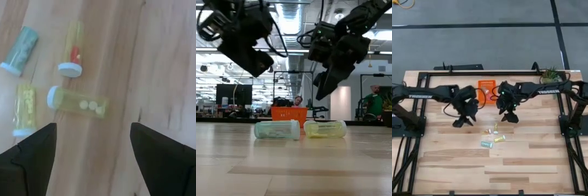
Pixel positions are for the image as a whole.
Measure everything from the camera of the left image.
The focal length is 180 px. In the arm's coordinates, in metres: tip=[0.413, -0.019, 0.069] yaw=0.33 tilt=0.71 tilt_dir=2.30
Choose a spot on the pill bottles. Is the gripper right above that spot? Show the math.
Pill bottles: at (76, 102)
Spot straight below the gripper: (111, 137)
Gap right in the picture ≈ -0.036 m
Gap up in the picture ≈ 0.040 m
Picture right, in the arm's axes = (cos(yaw), sin(yaw)) = (cos(0.33), sin(0.33)) = (0.946, 0.324)
Picture up, in the arm's axes = (-sin(yaw), cos(yaw)) = (-0.324, 0.946)
Move = gap right × picture right + gap up × picture up = -0.036 × (0.946, 0.324) + 0.040 × (-0.324, 0.946) = (-0.047, 0.026) m
Target = tip + move = (0.413, -0.019) + (-0.047, 0.026) = (0.366, 0.007) m
Distance to move = √((-0.047)² + 0.026²) = 0.054 m
Lined up (within 0.02 m)? 0.054 ≥ 0.02, so no
